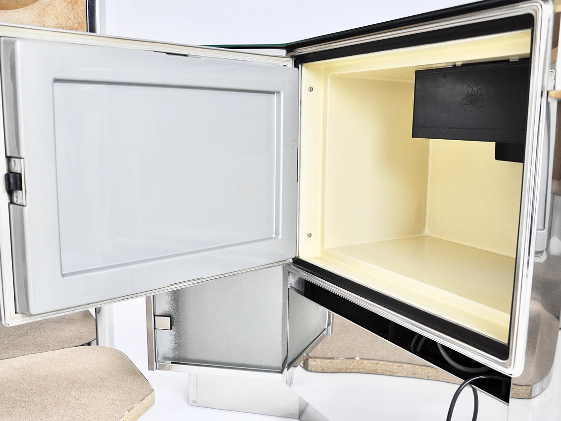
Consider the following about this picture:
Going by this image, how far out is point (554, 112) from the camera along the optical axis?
76cm

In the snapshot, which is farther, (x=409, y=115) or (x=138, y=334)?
(x=138, y=334)

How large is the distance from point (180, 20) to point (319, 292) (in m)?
1.65

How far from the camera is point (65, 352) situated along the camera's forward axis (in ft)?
6.61

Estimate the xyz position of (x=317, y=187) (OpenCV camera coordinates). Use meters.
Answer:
(0.10, -0.06, 1.41)

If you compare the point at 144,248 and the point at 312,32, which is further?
the point at 312,32

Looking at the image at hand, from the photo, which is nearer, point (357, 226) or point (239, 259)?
point (239, 259)

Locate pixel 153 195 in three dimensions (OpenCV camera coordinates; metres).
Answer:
(-0.26, -0.03, 1.06)

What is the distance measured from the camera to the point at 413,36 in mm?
978

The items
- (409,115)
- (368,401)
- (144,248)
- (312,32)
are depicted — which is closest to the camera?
(144,248)

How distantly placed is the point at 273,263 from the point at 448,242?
631 millimetres

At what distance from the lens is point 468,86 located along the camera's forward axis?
110cm

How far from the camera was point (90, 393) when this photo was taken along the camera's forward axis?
5.60 ft

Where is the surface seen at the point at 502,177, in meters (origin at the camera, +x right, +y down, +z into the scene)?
(0.64, -0.09, 1.47)

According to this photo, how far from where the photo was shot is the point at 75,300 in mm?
975

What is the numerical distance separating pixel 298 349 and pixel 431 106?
2.59ft

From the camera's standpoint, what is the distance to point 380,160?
59.9 inches

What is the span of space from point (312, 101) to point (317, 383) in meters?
0.79

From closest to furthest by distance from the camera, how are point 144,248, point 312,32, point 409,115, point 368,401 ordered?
1. point 144,248
2. point 368,401
3. point 409,115
4. point 312,32

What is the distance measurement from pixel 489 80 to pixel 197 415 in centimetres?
142

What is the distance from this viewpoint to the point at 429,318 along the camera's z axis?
3.29 feet

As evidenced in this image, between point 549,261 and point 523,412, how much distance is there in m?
0.27

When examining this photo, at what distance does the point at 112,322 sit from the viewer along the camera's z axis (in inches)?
85.5
